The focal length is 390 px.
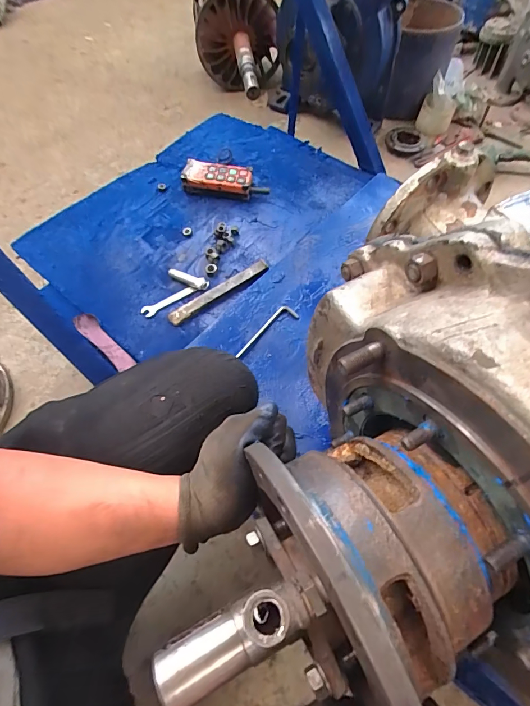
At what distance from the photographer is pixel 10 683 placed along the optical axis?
32.4cm

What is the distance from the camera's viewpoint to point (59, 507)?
0.343m

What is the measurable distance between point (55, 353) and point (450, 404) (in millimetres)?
949

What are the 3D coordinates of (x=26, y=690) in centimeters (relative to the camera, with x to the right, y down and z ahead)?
(-20.3, 28.8, 32.9)

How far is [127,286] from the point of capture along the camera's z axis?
0.785 meters

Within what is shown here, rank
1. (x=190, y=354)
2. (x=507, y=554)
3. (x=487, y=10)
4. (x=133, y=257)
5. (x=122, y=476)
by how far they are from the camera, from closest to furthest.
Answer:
(x=507, y=554)
(x=122, y=476)
(x=190, y=354)
(x=133, y=257)
(x=487, y=10)

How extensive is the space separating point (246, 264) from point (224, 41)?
111.3cm

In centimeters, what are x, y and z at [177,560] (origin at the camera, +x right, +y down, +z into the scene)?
(-16.8, 40.0, 74.4)

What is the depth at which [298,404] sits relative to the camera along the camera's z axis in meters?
0.660

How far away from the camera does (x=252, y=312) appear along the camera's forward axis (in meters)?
0.723

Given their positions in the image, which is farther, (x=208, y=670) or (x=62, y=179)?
(x=62, y=179)

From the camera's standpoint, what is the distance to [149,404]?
1.438 ft

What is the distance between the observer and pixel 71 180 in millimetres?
1217

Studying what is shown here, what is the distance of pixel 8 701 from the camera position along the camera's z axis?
0.317 m

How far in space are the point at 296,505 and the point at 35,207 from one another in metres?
1.325

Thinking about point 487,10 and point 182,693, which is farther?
point 487,10

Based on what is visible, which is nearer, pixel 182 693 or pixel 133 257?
pixel 182 693

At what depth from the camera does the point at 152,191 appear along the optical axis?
916mm

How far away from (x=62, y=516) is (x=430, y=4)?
6.256ft

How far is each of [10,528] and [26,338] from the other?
30.97 inches

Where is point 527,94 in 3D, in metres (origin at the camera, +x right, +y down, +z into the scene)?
(1.022, -1.009, 1.503)

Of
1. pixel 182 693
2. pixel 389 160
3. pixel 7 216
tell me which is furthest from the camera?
pixel 389 160

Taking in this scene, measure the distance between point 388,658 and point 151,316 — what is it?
25.91 inches
